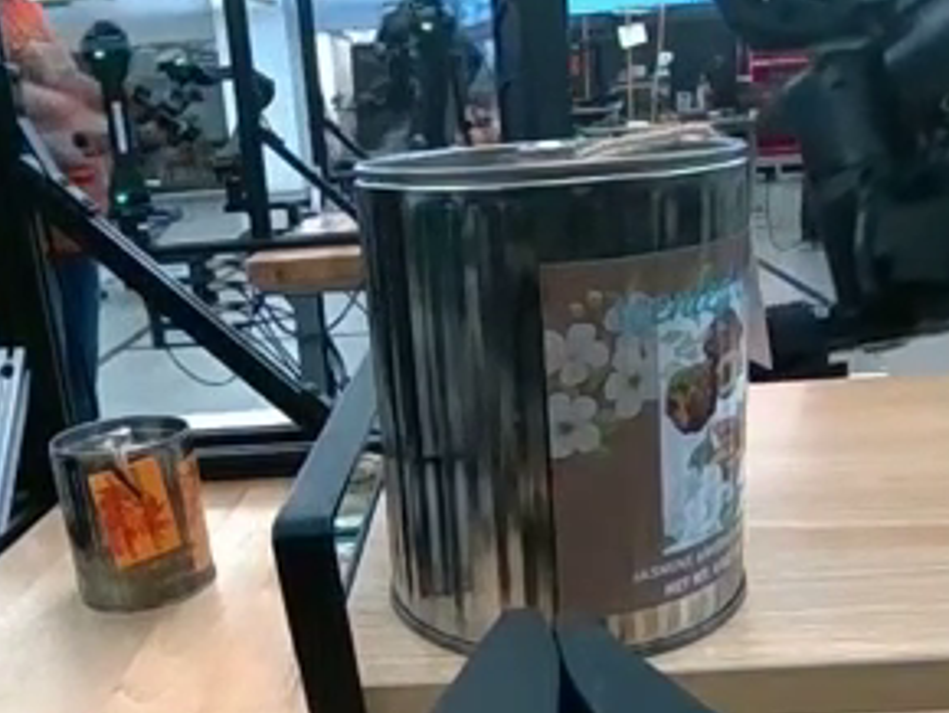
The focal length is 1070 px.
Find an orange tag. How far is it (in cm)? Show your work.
Pixel: (139, 521)
Endpoints: (124, 474), (149, 559)
Size in pixels = √((149 - 124)² + (559 - 474)²) = 89 px
Physical size ≈ 4.6 cm
Depth = focal length · physical size / size in pixels = 1070 · 4.6 / 89 = 55.3 cm
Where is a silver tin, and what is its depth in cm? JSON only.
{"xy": [479, 214], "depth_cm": 17.0}
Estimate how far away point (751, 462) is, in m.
0.29
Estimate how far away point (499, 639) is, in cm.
9.7
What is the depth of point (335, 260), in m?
1.90
